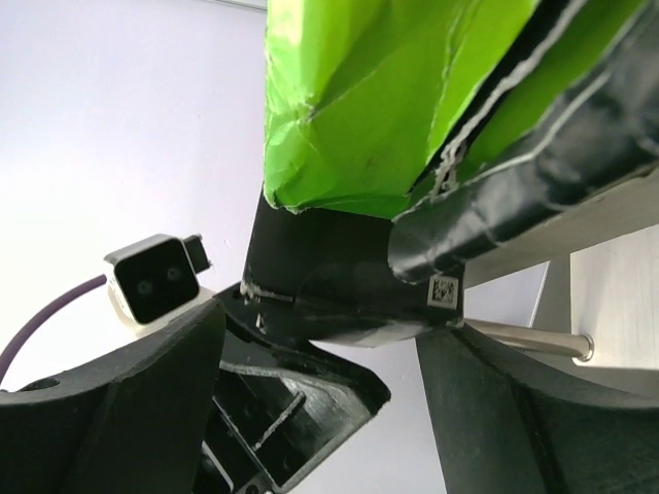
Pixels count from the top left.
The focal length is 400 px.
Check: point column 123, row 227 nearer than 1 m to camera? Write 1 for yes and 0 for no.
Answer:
1
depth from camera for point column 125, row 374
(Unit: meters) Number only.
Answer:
0.079
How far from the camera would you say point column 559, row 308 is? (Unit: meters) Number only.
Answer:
0.581
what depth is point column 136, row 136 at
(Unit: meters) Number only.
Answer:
0.645
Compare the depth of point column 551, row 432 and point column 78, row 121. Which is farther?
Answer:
point column 78, row 121
